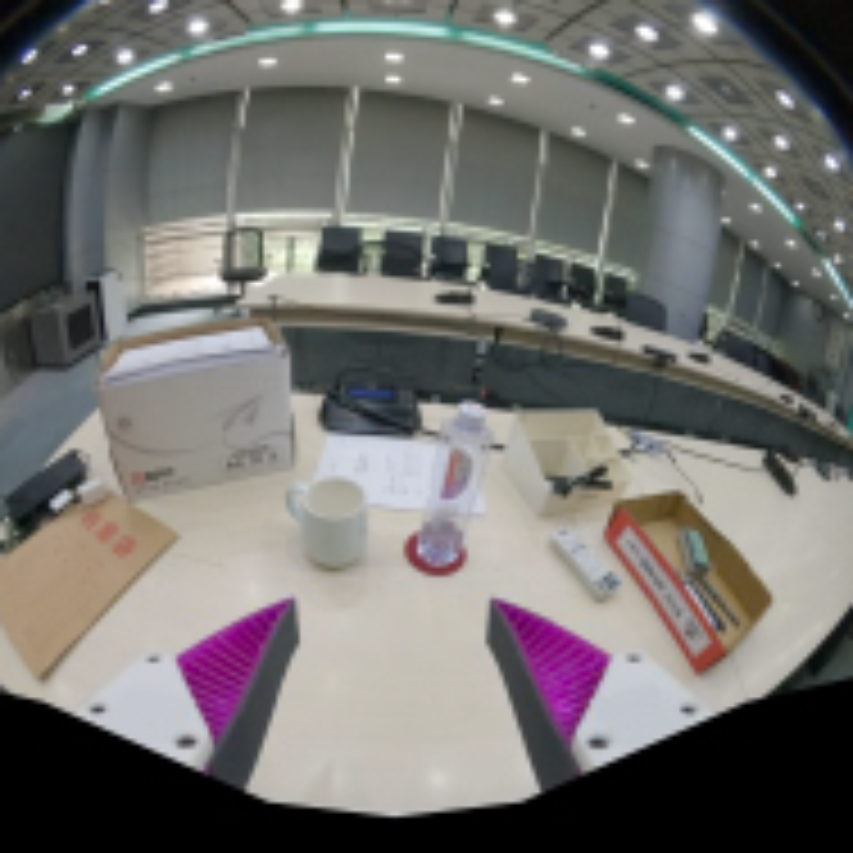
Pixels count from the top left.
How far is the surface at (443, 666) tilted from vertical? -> 90°
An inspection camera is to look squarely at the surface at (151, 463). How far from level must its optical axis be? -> 0°
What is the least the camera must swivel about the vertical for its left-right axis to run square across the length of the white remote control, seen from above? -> 36°
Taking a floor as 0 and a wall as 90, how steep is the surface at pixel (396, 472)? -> 0°
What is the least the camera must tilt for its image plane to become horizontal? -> 61°
